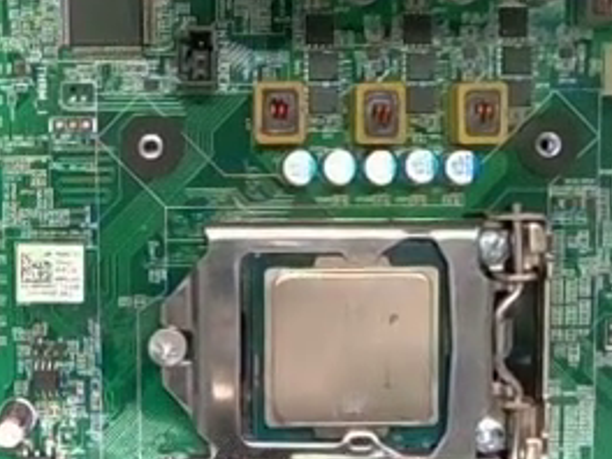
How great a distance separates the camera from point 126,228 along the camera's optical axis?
173 mm

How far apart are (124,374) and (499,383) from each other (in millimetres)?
72

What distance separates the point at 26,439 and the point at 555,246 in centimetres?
10.8

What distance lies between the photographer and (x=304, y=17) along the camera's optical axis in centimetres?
17.3

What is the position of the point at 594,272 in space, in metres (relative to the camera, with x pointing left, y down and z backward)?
(-0.055, 0.008, -0.182)

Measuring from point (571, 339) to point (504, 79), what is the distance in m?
0.052

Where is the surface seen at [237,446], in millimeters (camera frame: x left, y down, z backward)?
(13, 41, -175)

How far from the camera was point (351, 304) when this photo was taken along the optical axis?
173mm

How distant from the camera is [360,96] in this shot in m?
0.168

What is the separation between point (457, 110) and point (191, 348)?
0.218 feet

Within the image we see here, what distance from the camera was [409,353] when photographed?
0.175 meters

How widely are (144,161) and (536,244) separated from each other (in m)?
0.075

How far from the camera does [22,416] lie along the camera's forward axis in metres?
0.168

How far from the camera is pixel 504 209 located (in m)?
0.180

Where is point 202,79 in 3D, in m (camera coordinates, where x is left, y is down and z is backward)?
(0.019, -0.027, -0.164)

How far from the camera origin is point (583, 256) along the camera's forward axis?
0.597 ft

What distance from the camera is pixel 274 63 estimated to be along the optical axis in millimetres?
173

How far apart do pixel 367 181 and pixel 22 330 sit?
0.072 metres
